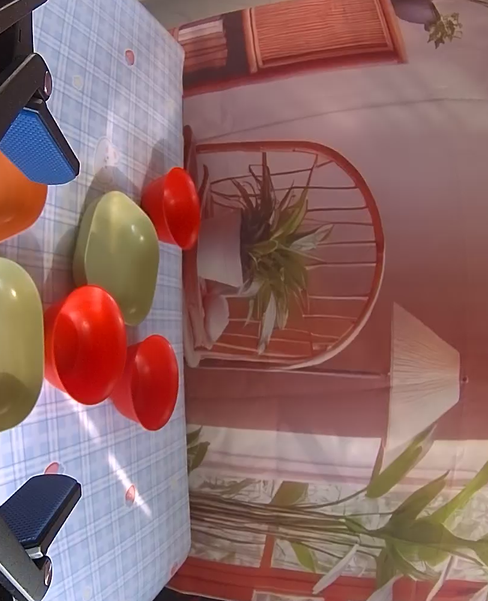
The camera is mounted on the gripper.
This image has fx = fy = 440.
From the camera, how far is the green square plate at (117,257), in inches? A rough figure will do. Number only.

21

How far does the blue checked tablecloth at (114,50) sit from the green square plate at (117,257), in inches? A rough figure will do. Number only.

12

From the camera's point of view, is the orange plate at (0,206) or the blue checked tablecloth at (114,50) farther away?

blue checked tablecloth

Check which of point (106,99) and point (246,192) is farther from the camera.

point (246,192)

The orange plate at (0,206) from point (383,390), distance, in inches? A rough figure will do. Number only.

25

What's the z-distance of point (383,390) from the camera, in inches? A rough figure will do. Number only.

28

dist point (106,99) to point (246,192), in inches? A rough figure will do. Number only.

13

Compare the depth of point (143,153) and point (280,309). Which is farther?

point (280,309)

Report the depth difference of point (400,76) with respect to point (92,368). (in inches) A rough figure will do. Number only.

10

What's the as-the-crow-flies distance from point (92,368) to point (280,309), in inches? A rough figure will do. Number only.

16

